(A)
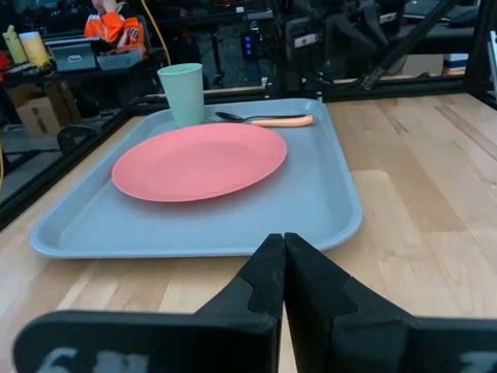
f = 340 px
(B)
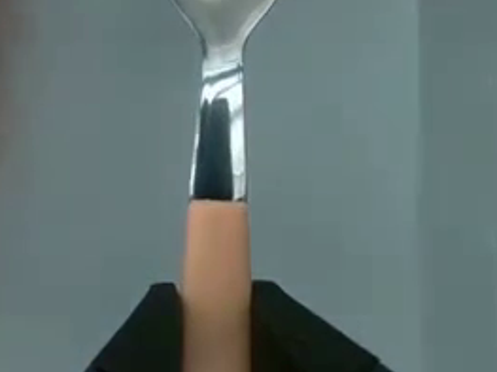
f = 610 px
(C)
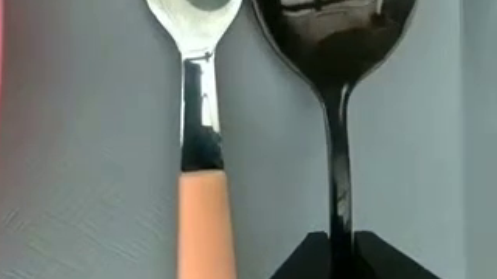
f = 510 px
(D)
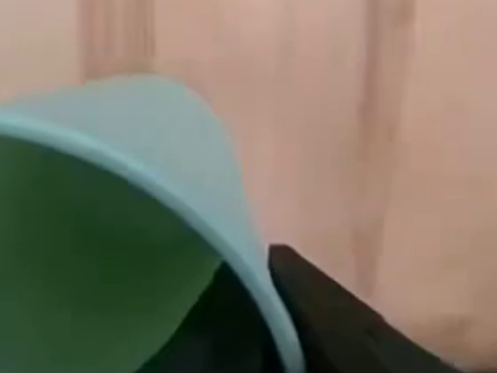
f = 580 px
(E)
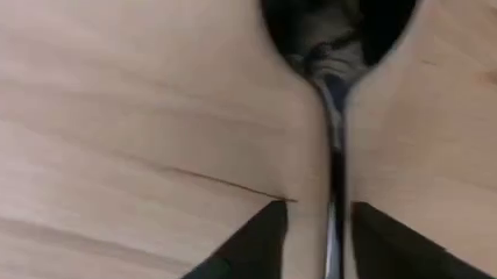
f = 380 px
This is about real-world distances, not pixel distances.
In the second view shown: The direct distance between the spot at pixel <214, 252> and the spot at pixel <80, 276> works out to five centimetres.
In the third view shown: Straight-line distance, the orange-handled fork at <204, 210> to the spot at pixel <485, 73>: seven centimetres.
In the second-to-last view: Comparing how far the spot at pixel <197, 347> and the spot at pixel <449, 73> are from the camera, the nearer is the spot at pixel <197, 347>.
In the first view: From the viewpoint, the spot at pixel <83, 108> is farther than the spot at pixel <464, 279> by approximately two hundred ninety-five centimetres.
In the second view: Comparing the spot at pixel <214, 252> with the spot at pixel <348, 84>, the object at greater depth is the spot at pixel <348, 84>.
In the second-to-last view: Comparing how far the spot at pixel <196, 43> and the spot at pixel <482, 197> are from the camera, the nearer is the spot at pixel <196, 43>.
